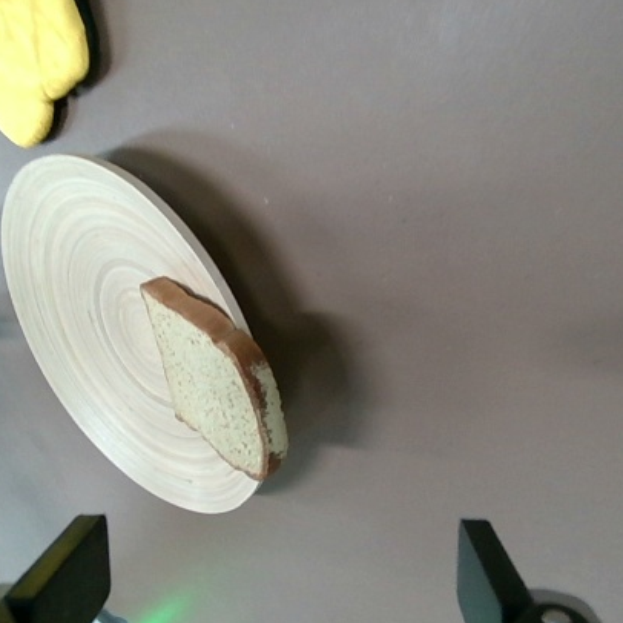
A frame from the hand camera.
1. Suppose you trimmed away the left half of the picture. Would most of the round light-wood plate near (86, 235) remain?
no
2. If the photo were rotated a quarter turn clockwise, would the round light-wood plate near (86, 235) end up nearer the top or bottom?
top
